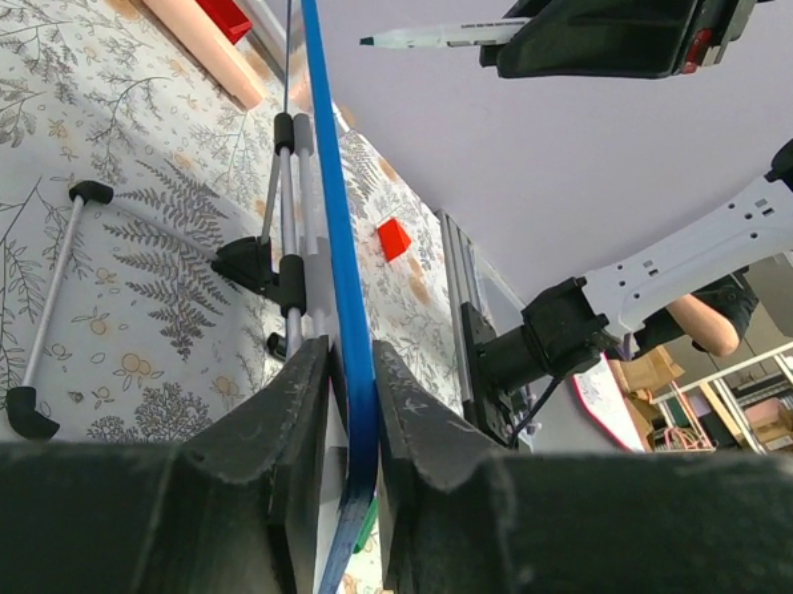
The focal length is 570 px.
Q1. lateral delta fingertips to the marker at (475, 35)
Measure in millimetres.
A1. 54mm to the right.

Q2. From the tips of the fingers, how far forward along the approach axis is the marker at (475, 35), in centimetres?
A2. 15.7cm.

